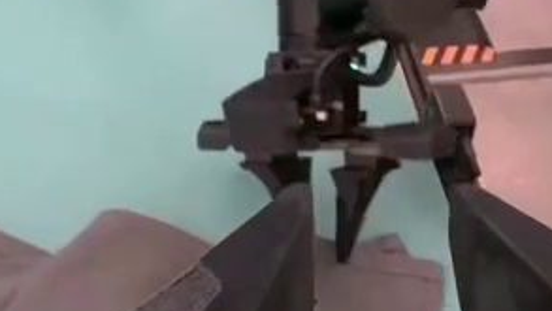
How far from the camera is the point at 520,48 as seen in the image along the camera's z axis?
75.98 inches

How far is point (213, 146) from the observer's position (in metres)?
0.426

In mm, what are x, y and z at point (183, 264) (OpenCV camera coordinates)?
(-66, 79, 458)

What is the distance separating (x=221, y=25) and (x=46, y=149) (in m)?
0.220

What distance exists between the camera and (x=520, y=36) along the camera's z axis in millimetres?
1968

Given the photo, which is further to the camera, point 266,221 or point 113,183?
point 113,183

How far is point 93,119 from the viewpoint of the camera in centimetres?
56.7

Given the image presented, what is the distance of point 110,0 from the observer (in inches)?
26.86

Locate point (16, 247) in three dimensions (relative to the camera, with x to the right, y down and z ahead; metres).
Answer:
(-0.193, 0.068, 0.476)

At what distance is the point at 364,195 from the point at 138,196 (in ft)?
0.674

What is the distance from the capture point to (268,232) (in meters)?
0.086

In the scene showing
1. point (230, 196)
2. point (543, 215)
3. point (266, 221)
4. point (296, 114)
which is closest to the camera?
point (266, 221)

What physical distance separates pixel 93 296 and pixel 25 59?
293mm

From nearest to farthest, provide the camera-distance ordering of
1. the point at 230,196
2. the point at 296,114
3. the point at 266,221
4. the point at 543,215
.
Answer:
the point at 266,221, the point at 296,114, the point at 230,196, the point at 543,215

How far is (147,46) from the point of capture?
63.2cm

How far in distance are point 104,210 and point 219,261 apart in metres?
0.445

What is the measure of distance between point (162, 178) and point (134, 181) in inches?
0.92

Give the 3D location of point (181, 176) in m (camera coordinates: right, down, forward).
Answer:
(-0.077, 0.016, 0.520)

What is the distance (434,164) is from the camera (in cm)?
50.9

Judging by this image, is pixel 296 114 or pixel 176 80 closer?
pixel 296 114

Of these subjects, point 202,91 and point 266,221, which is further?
point 202,91

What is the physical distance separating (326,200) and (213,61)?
21.3 cm

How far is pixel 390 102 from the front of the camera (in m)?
0.560
